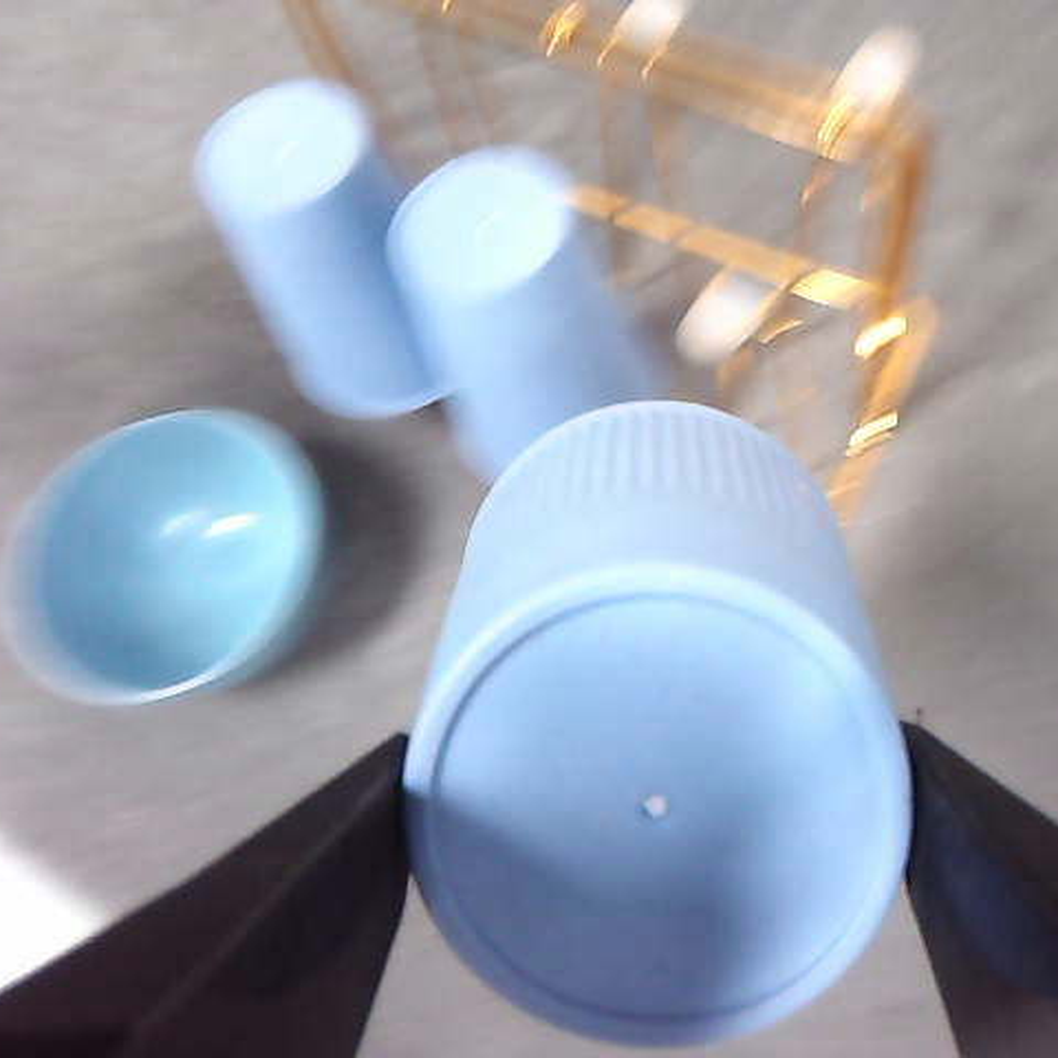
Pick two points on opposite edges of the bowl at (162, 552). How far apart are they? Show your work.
Actual size ≈ 12.7 cm
Edge pixels: (7, 557), (322, 557)
Size in pixels = 322 − 7 = 315 px
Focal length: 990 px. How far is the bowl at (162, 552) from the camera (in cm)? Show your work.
Depth = focal length × actual size / size in pixels = 990 × 12.7 / 315 = 39.9 cm
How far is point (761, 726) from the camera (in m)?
0.10
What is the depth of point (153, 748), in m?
0.42
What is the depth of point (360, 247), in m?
0.34
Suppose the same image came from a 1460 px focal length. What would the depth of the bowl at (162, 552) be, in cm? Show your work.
Depth = focal length × actual size / size in pixels = 1460 × 12.7 / 315 = 58.9 cm
